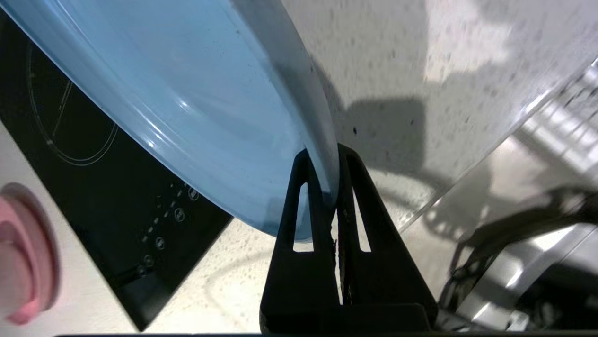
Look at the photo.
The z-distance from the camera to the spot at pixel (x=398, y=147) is 0.207 meters.
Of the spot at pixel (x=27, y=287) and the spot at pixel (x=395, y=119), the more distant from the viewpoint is the spot at pixel (x=27, y=287).
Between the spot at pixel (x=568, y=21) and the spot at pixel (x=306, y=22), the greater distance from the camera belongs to the spot at pixel (x=306, y=22).
